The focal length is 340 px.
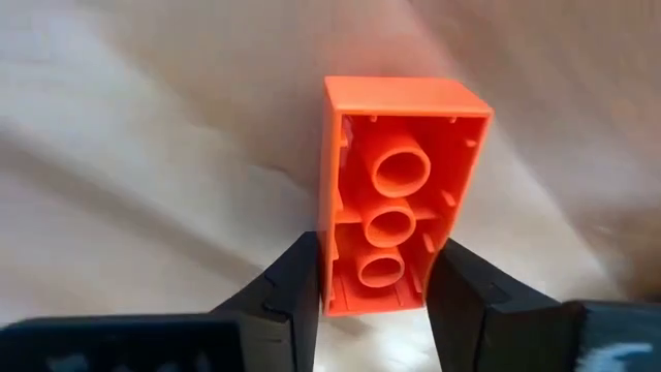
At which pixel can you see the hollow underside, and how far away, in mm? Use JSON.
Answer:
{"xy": [398, 169], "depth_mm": 76}

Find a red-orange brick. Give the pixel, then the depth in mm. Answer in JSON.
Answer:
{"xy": [402, 196], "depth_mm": 80}

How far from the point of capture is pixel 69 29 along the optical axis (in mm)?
68

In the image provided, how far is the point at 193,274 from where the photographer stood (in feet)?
0.377

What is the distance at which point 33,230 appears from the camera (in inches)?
3.80

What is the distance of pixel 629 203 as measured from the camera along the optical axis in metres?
0.119

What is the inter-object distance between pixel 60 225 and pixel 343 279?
0.084 metres

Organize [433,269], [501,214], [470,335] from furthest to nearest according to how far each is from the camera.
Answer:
1. [501,214]
2. [433,269]
3. [470,335]

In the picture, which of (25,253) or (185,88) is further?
(25,253)

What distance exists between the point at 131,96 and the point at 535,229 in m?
0.133

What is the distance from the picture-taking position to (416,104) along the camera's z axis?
0.213ft

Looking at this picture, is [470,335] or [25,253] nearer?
[470,335]

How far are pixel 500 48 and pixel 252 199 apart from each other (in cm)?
7.7

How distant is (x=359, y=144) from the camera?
73 mm

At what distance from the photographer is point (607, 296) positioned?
156mm

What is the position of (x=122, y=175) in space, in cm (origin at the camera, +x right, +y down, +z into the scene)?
(-5.8, -0.3, 8.9)

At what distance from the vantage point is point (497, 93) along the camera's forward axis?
0.288ft

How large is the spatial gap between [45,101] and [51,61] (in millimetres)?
10

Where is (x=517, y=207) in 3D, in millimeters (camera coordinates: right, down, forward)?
(62, 7, 114)
